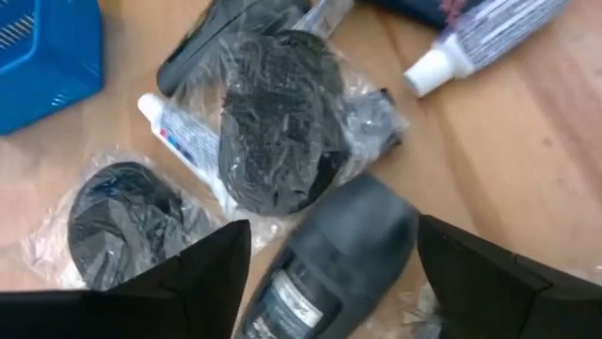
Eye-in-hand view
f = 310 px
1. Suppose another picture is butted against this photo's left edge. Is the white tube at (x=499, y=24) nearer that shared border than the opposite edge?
No.
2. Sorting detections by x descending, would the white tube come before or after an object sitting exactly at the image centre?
Before.
